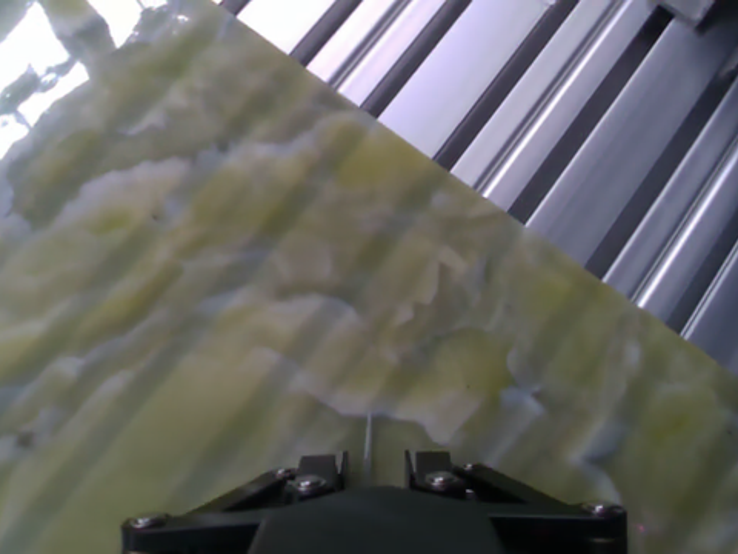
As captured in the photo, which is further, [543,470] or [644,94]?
[644,94]

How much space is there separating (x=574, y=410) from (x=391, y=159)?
0.128 metres

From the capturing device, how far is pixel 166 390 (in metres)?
0.271

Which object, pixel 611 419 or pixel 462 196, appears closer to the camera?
pixel 611 419

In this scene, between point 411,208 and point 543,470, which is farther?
point 411,208

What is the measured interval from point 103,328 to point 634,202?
0.226m

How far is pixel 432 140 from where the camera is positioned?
0.302m

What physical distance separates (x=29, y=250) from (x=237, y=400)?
0.338ft

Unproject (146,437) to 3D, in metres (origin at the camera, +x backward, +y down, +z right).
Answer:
(-0.267, 0.061, -0.084)

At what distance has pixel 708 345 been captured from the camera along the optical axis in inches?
11.21

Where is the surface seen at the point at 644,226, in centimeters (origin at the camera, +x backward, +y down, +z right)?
(-29.7, -2.2, 11.9)

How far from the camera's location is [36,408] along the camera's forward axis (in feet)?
0.878

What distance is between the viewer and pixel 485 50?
31.4cm

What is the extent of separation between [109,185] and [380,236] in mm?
113

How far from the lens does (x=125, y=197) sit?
0.947 feet

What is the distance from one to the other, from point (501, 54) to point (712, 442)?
0.187 m

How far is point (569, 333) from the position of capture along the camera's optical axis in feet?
0.926

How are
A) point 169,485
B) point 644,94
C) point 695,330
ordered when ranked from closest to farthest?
point 169,485 < point 695,330 < point 644,94

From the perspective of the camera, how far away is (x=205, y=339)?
0.906ft

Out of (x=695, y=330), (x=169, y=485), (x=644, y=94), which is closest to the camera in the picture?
(x=169, y=485)

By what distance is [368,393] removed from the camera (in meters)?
0.274

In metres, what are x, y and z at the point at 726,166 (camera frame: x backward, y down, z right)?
(-0.306, -0.049, 0.159)

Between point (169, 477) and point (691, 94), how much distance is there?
0.906 feet
